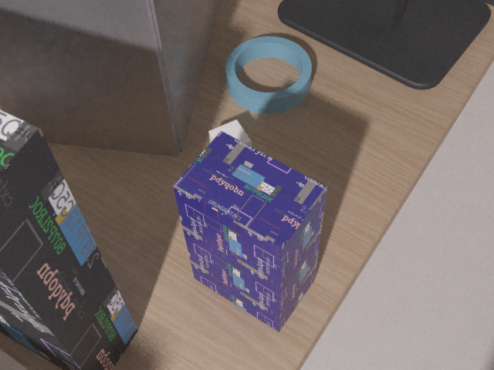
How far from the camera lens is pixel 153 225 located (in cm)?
63.6

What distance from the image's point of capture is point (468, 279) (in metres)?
1.437

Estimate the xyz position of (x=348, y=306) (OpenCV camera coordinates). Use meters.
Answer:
(0.223, 0.267, 1.411)

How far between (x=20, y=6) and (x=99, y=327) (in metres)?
0.271

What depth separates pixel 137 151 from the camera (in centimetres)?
68.4

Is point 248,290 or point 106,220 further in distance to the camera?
point 106,220

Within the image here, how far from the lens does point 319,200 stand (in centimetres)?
46.4

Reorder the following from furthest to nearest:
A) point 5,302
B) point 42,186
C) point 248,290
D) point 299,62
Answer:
point 299,62 → point 248,290 → point 5,302 → point 42,186

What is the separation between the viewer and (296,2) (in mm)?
792

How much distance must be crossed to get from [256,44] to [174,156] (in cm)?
16.8

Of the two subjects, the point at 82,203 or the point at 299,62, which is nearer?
the point at 82,203

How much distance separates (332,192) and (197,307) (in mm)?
180

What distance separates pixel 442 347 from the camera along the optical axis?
1354 mm

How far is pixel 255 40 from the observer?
739 mm

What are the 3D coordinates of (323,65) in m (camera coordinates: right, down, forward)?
(0.089, -0.139, 0.746)

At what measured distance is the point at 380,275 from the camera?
4.754 feet

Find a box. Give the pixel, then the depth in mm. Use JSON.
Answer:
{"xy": [251, 227], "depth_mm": 446}

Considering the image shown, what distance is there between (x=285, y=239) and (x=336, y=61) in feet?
1.205
